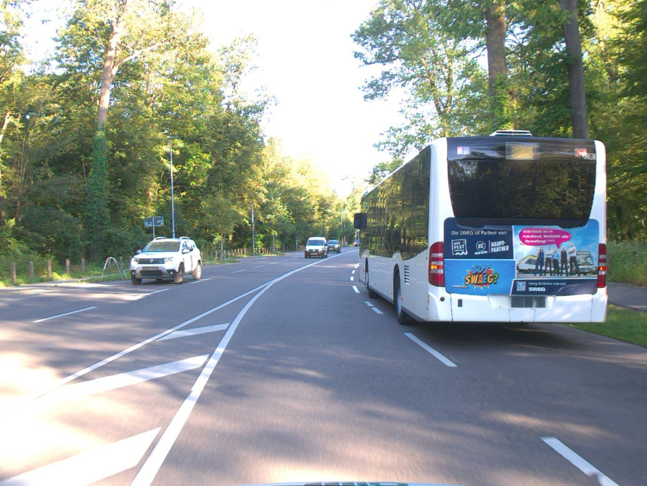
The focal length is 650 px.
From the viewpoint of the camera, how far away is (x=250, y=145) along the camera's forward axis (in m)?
65.0

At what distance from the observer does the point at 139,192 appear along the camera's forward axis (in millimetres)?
53396

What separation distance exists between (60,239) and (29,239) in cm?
229

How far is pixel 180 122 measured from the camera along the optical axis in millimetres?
62506

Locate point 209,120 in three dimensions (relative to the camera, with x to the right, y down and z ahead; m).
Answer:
(-9.57, -9.77, 54.63)

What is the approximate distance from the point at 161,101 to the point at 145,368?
42.7m

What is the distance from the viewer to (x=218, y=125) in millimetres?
62609

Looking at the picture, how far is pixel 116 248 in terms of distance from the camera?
4376 cm

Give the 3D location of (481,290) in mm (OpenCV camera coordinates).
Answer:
(2002, 574, 8263)

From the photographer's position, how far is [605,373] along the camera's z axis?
7.73 m

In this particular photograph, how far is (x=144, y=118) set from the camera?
50354 mm

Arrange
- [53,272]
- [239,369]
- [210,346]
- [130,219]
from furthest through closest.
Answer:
1. [130,219]
2. [53,272]
3. [210,346]
4. [239,369]

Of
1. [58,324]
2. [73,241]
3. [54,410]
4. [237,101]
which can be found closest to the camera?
[54,410]

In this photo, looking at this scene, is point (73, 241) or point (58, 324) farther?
point (73, 241)

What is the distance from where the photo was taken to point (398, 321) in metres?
12.8

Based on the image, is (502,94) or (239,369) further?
(502,94)

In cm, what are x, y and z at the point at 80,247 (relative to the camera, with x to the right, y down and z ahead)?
(-1435, 23, 3852)

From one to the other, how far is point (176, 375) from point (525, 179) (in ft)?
16.0

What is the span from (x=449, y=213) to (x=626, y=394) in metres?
2.89

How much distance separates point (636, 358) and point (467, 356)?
2198 millimetres

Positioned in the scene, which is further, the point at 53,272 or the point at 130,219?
the point at 130,219

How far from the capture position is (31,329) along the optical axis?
11.7 meters

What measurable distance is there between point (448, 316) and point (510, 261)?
1.04m
